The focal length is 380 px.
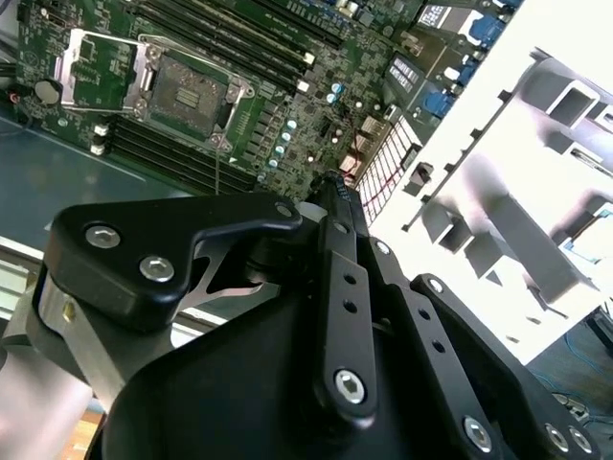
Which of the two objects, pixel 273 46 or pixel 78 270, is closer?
pixel 78 270

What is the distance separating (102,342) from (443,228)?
34.5cm

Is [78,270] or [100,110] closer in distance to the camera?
[78,270]

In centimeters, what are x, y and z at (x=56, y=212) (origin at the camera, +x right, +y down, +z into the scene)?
(-18.9, -1.1, 28.6)

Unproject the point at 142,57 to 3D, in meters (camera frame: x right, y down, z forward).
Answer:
(-0.133, -0.138, 0.307)

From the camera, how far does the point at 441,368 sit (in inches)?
3.12

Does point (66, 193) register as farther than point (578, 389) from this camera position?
No

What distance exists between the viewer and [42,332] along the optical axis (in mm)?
87

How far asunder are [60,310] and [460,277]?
0.442 m

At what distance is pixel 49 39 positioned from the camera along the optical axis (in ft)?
1.024

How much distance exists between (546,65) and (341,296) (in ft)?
1.120

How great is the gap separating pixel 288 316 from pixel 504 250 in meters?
0.366

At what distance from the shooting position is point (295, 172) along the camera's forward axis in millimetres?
366

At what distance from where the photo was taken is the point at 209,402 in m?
0.060

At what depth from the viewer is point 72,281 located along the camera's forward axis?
74 millimetres

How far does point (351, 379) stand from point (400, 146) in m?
0.211

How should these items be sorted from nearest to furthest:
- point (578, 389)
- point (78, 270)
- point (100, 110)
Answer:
point (78, 270)
point (100, 110)
point (578, 389)

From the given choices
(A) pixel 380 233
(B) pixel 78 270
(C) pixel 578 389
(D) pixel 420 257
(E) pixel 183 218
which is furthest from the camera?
(C) pixel 578 389

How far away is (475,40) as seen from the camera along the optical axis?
7.89 inches

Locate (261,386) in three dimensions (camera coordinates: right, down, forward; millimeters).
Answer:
(-8, 28, 67)

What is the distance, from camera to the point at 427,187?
20.6 centimetres

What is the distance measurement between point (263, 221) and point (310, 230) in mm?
22

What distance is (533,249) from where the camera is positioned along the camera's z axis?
0.325 meters
